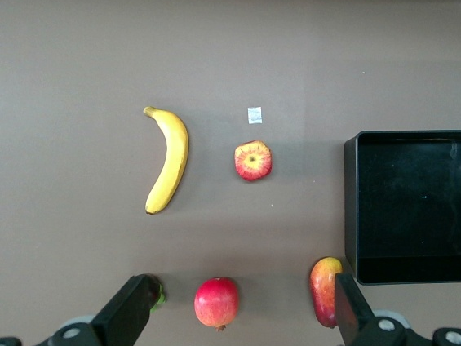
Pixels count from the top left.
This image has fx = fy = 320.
[request] With left and right reversed by mistake, which of the banana or the small pale tag at (254, 112) would be picked as 'the one on the left'?
A: the banana B: the small pale tag
[reply] B
[request] From the camera's view, to catch the banana before it topples sideways into the small pale tag at (254, 112), put the support on its right or left side?
A: left B: right
[reply] B
[request] With y measured upward from the image's bottom edge, which of the pomegranate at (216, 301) or the small pale tag at (254, 112) comes first when sorting by y descending?
A: the pomegranate B: the small pale tag
[reply] B
